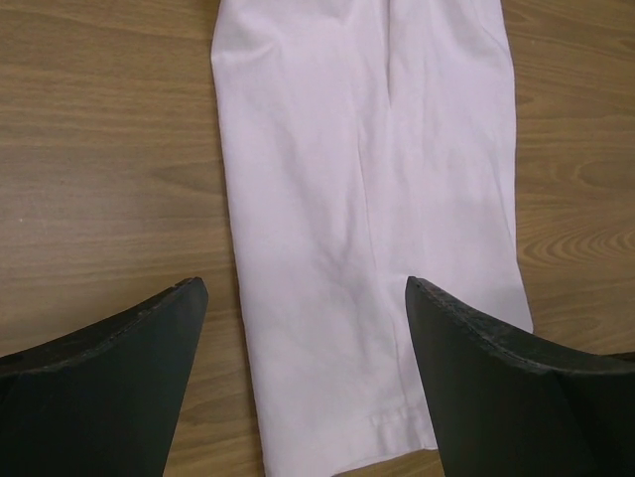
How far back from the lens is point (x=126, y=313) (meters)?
Looks like 0.106m.

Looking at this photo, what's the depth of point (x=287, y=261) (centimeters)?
Roughly 24.3cm.

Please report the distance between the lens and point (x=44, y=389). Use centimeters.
Point (x=44, y=389) sits about 6.5cm away.

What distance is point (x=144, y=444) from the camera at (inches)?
Roughly 4.0in.

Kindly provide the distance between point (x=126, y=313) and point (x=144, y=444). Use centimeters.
3.5cm

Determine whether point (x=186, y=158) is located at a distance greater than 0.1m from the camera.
Yes

